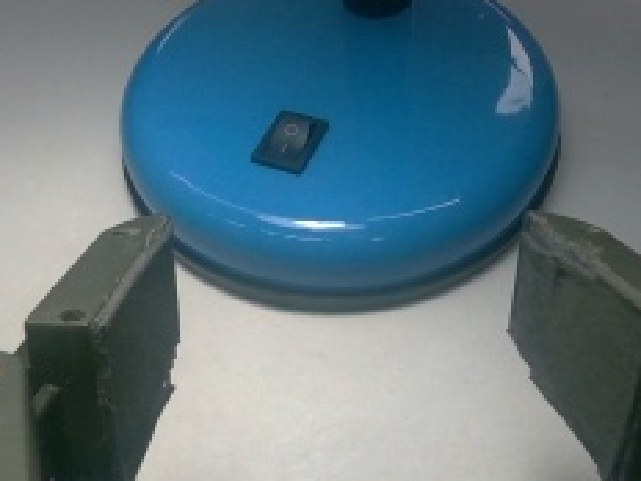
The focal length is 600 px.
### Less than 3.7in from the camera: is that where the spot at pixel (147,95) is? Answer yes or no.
No.

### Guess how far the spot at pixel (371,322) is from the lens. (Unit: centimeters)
I'd estimate 16.5cm.

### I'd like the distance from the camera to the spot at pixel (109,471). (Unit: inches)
2.9in from the camera.

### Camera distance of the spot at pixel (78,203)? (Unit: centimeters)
I'd estimate 19.4cm.

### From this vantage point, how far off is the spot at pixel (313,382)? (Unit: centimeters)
The spot at pixel (313,382) sits about 15.5cm away.

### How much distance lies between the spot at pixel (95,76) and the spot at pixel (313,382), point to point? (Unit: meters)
Somewhere around 0.154m.

